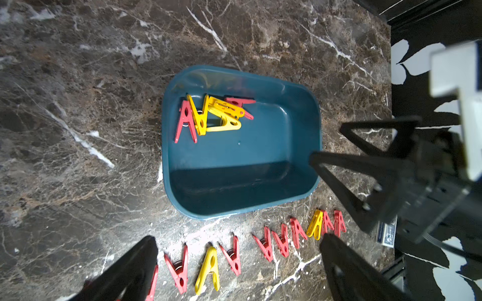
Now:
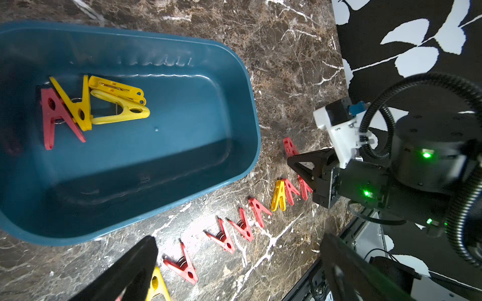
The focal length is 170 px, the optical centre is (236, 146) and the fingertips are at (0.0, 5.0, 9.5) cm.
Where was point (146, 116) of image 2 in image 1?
[238, 128]
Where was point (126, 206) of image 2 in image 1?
[214, 199]
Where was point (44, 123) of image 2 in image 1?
[178, 124]
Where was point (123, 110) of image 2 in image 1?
[225, 122]
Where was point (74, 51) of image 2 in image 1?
[206, 80]
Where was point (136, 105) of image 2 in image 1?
[235, 120]
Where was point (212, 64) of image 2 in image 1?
[290, 99]
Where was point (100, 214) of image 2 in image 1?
[198, 200]
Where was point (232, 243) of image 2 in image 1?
[271, 252]
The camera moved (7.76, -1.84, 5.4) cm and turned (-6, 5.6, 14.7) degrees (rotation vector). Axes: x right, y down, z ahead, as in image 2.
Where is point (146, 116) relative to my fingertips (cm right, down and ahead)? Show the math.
In image 1: (238, 128)
Lens distortion: small
With the camera's turn undone = (238, 128) rotated by (6, -5.6, -14.7) degrees = (214, 112)
Disparity in x = 214 - 146 = 68 px
Pixels from centre = 214 - 236 = -22 px
Depth = (focal length * move right - pixels from centre * move ahead) / disparity = (170 * 7.76 - (-22) * 5.4) / 68 = (1319.2 - (-118.8)) / 68 = 1438 / 68 = 21.1 cm
Right of the camera ≈ -11.2 cm
Down from the camera ≈ -3.5 cm
From the fingertips = (right, down, depth) - fingertips = (-11.2, -3.5, 21.1) - (0.0, 5.0, 9.5) = (-11.2, -8.5, 11.6) cm
Would the fingertips close on that exact spot? no
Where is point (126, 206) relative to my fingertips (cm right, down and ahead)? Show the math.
In image 1: (214, 199)
Lens distortion: small
With the camera's turn undone = (214, 199) rotated by (6, -5.6, -14.7) degrees = (210, 187)
Disparity in x = 210 - 126 = 84 px
Pixels from centre = 210 - 236 = -26 px
Depth = (focal length * move right - pixels from centre * move ahead) / disparity = (170 * 7.76 - (-26) * 5.4) / 84 = (1319.2 - (-140.4)) / 84 = 1459.6 / 84 = 17.4 cm
Right of the camera ≈ -11.3 cm
Down from the camera ≈ 5.8 cm
From the fingertips = (right, down, depth) - fingertips = (-11.3, 5.8, 17.4) - (0.0, 5.0, 9.5) = (-11.3, 0.8, 7.9) cm
Would the fingertips close on that exact spot? no
